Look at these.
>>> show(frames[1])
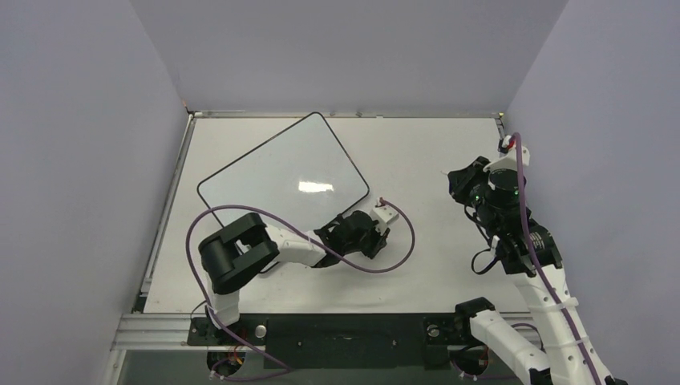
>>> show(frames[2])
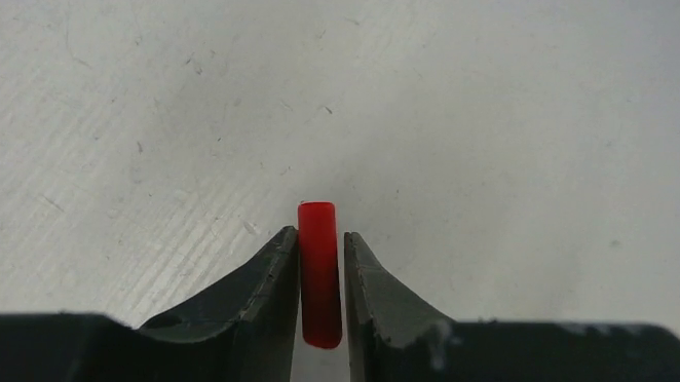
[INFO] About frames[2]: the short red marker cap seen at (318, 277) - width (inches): 0.5
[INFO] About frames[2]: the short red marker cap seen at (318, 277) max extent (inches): 1.8
